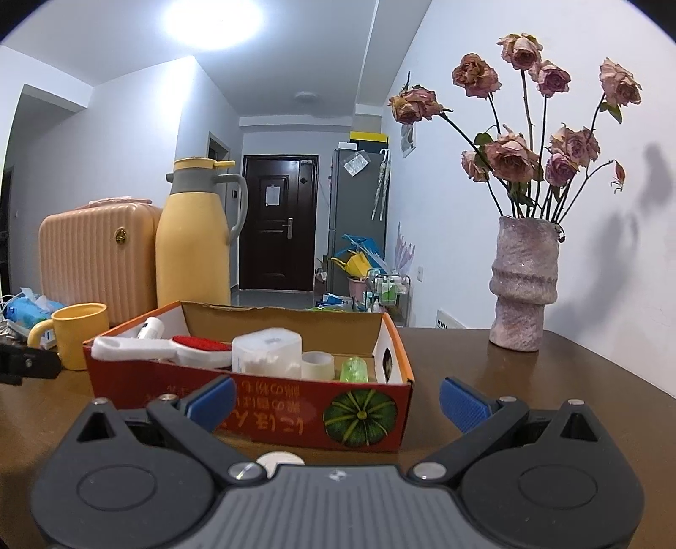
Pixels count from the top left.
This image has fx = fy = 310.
1. how far away is the tape roll at pixel (317, 364) from the point at (102, 166)
(in metres) A rough figure will do.
3.33 m
2. Depth of the point at (376, 40) from the viewer? (in metres) A rough figure will do.
1.88 m
